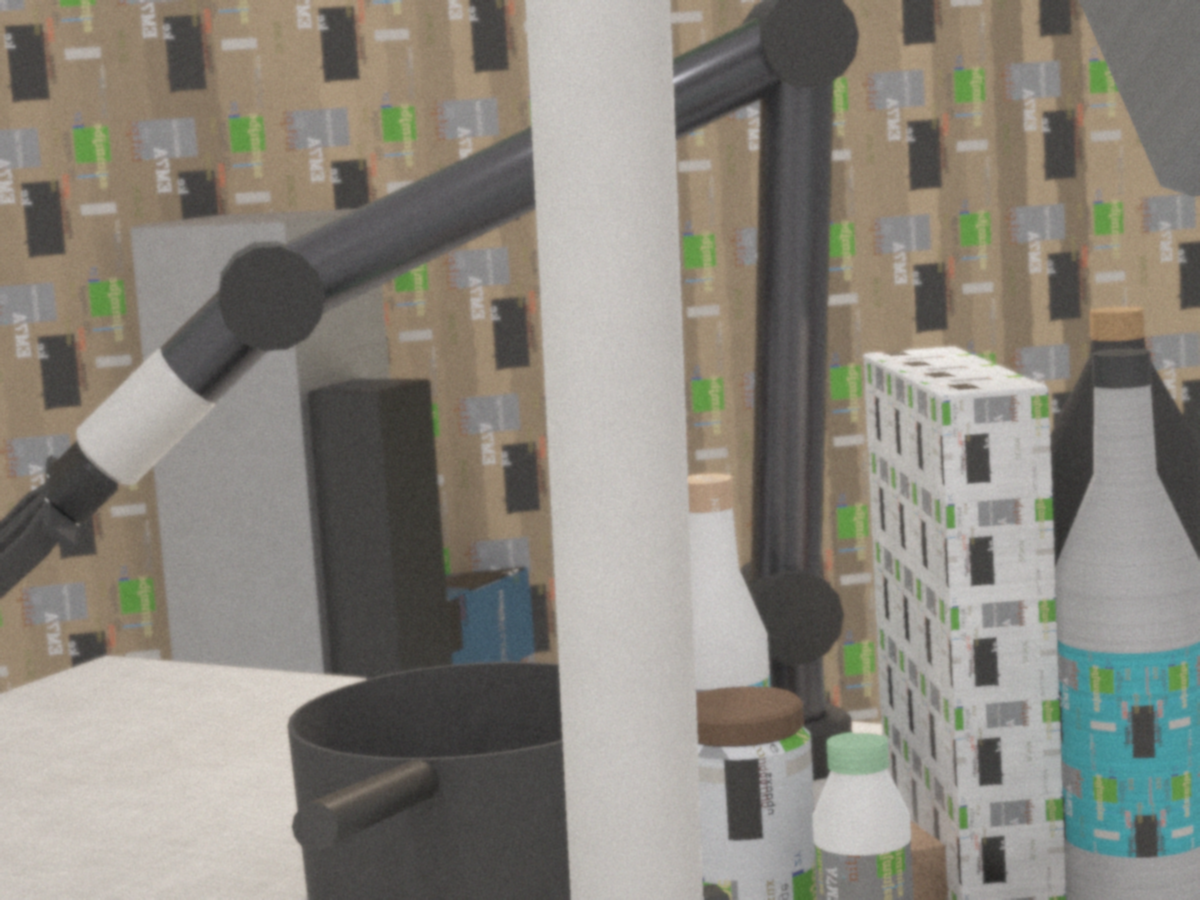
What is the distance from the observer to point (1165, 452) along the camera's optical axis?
124.3 cm

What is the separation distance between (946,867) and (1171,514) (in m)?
0.234

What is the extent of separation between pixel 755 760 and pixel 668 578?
370 millimetres

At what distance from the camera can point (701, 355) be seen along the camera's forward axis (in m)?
3.653

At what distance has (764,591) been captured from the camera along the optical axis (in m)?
1.437

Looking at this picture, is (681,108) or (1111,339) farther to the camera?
(681,108)

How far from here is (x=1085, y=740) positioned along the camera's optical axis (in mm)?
1168

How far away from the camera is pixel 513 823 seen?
1.173m

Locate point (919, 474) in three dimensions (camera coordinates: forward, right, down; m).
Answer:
(1.220, 0.175, 0.013)

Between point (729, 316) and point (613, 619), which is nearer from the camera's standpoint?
point (613, 619)

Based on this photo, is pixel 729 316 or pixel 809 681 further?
pixel 729 316

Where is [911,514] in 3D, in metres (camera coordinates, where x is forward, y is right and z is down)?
(1.249, 0.174, 0.036)

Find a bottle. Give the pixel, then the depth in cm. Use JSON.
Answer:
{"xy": [1128, 663], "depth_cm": 114.7}

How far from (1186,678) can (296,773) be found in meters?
0.481

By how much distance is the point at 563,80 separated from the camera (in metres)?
0.767

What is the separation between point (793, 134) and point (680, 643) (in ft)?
2.155

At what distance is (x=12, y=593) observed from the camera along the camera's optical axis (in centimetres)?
349.2

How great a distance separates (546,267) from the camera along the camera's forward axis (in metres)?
0.791

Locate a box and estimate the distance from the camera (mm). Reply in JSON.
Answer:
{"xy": [968, 615], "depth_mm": 1173}
